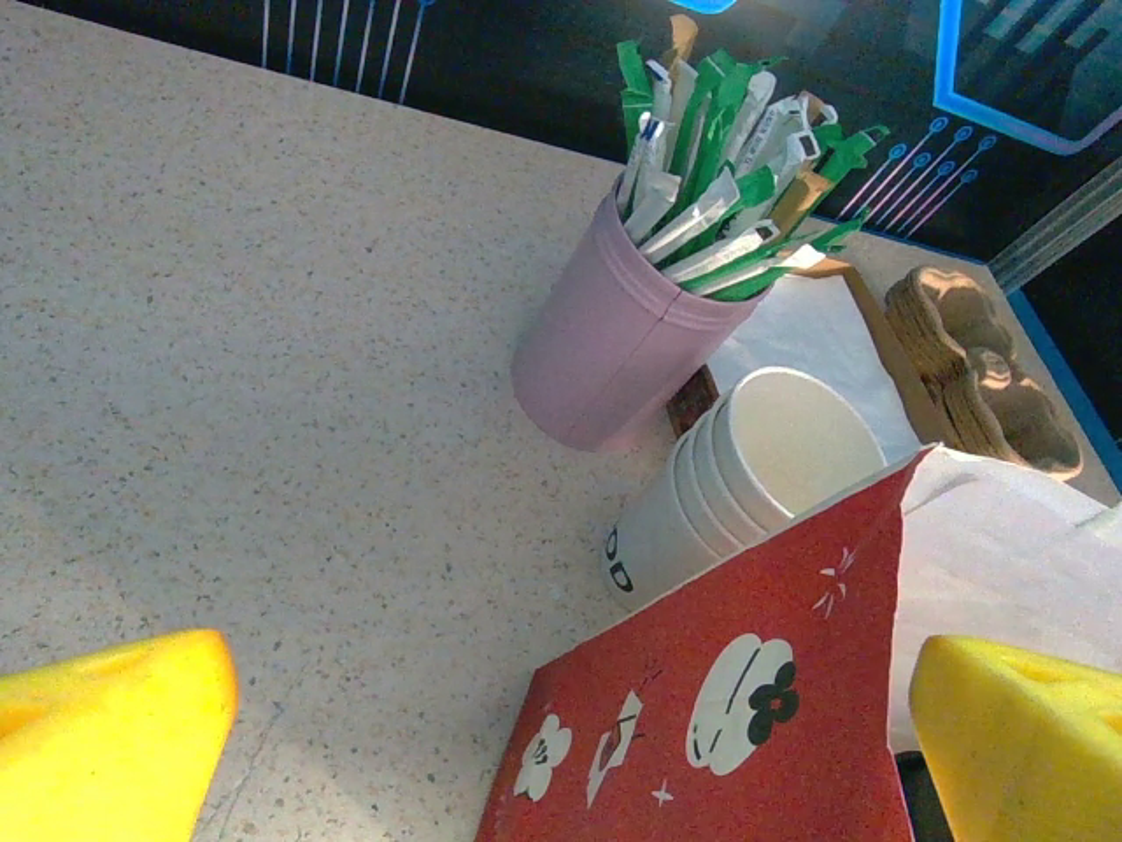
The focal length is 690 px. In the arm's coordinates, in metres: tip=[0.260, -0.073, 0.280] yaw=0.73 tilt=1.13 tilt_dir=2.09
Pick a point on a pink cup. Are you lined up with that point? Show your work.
Pink cup: at (617, 337)
Going straight down, the gripper lands at: (324, 823)
Error right in the image ≈ 0.096 m
Error up in the image ≈ 0.226 m
Image right, in the arm's axes = (cos(yaw), sin(yaw)) = (cos(0.73), sin(0.73)) = (0.745, 0.667)
Image up, in the arm's axes = (-sin(yaw), cos(yaw)) = (-0.667, 0.745)
Move = error right × image right + error up × image up = 0.096 × (0.745, 0.667) + 0.226 × (-0.667, 0.745) = (-0.079, 0.232) m
New position = tip + move = (0.260, -0.073) + (-0.079, 0.232) = (0.181, 0.159) m
Distance to move = √((-0.079)² + 0.232²) = 0.245 m
Lined up (within 0.02 m)? 0.245 ≥ 0.02, so no
